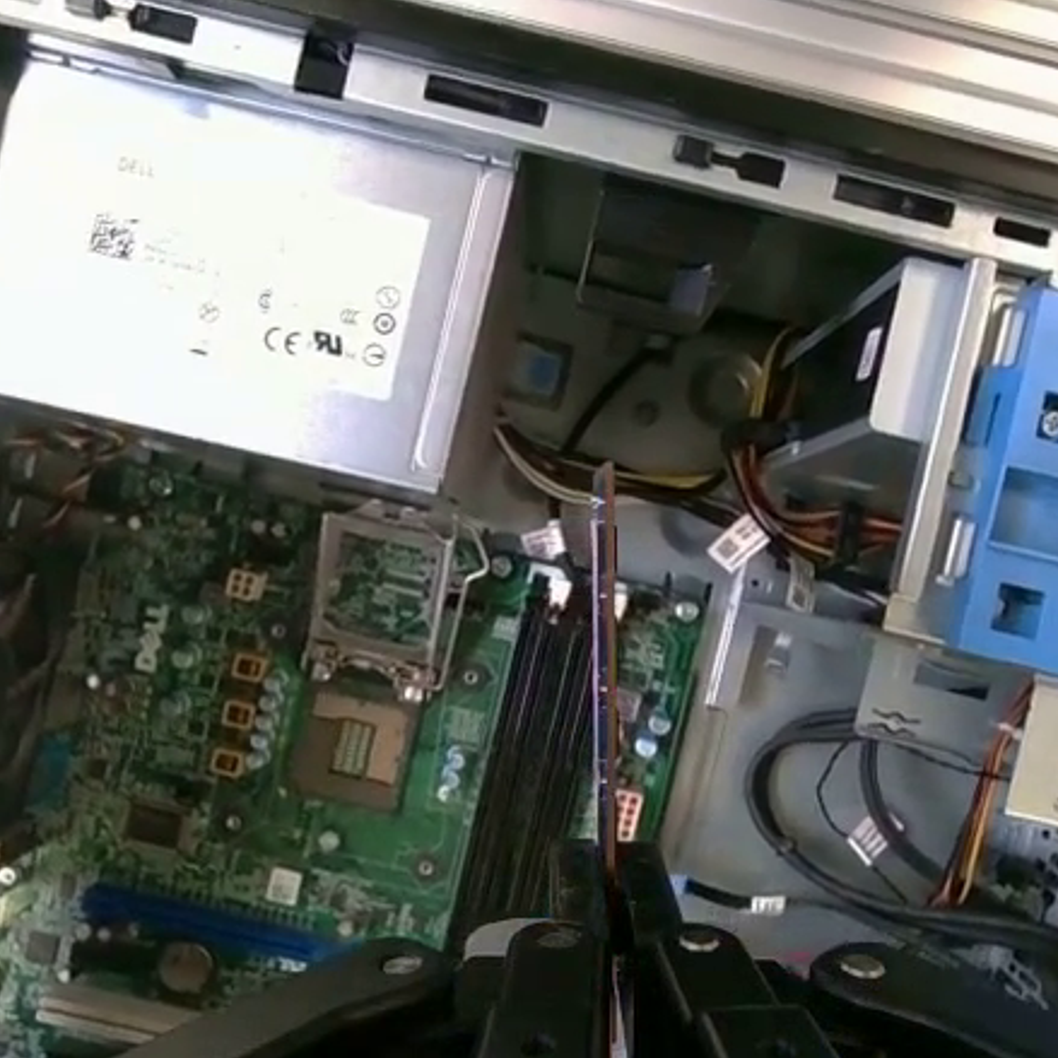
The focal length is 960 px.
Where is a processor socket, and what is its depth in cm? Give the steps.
Pixel: (369, 707)
Edge pixels: (340, 800), (368, 673)
Apparent span = √((368 − 340)² + (800 − 673)²) = 130 px
Physical span ≈ 4.9 cm
Distance from the camera = focal length × physical span ÷ apparent span = 960 × 4.9 ÷ 130 = 36.2 cm
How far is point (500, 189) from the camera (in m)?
0.22
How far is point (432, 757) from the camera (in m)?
0.36
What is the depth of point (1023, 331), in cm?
21.0
